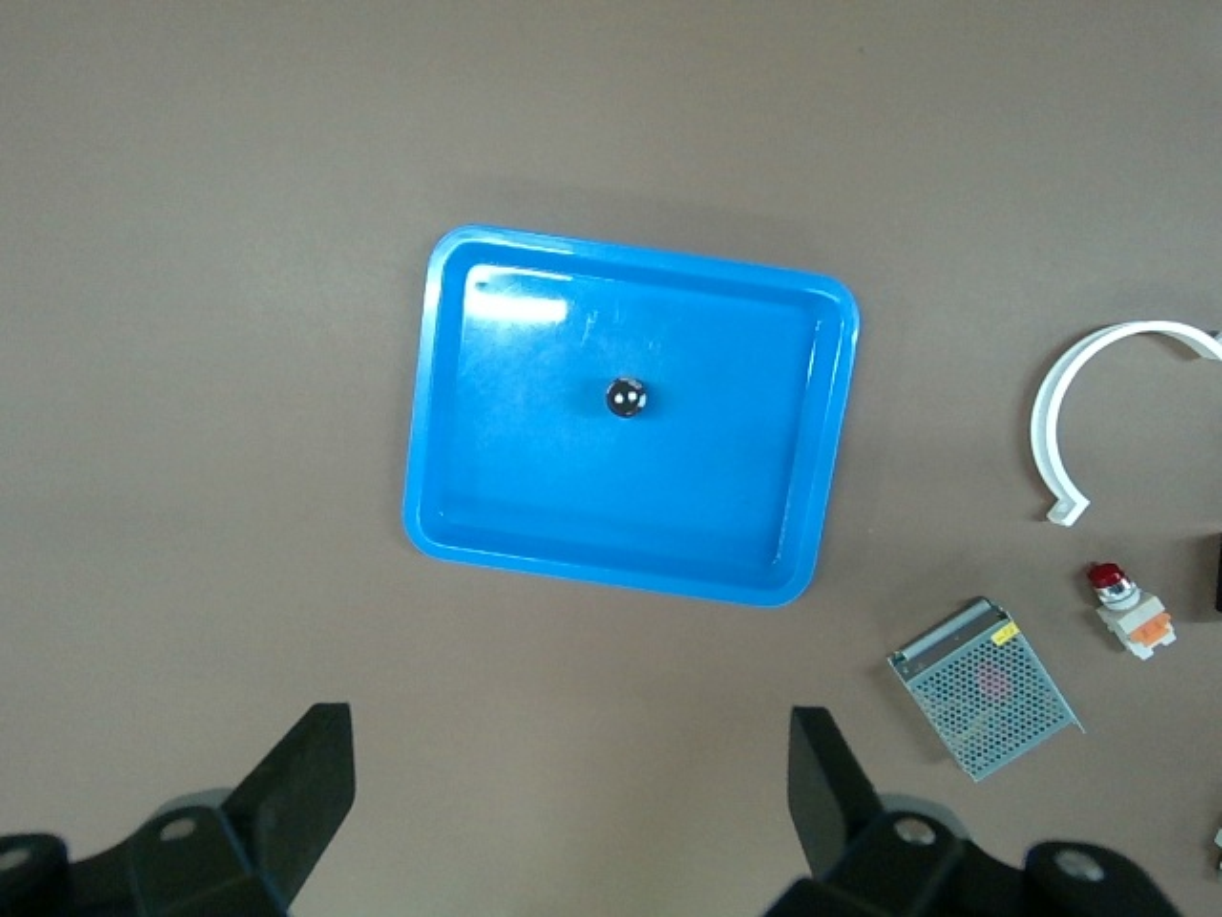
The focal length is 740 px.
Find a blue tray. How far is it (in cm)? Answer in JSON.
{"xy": [694, 495], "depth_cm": 61.7}
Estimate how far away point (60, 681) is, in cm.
65.2
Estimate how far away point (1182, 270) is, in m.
0.583
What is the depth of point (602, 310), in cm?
59.5
